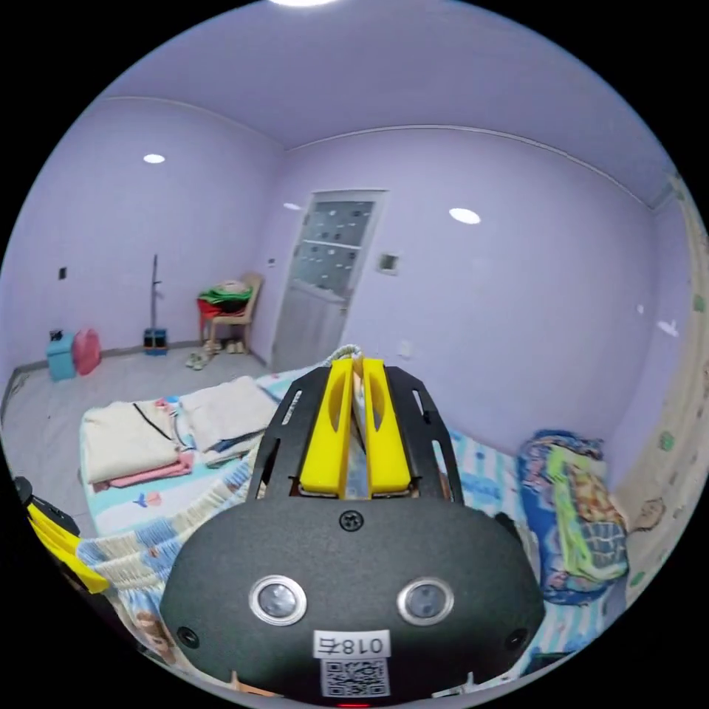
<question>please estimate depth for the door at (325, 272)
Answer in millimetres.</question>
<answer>1663 mm, roughly.</answer>
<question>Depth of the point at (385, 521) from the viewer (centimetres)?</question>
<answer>Looks like 4.4 cm.</answer>
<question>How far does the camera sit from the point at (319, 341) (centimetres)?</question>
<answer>Approximately 174.7 cm.</answer>
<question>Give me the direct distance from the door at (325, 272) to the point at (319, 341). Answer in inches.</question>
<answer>Just about 23.2 in.</answer>
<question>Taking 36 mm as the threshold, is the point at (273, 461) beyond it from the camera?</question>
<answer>Yes.</answer>
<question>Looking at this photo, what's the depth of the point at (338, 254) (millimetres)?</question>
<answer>About 1580 mm.</answer>
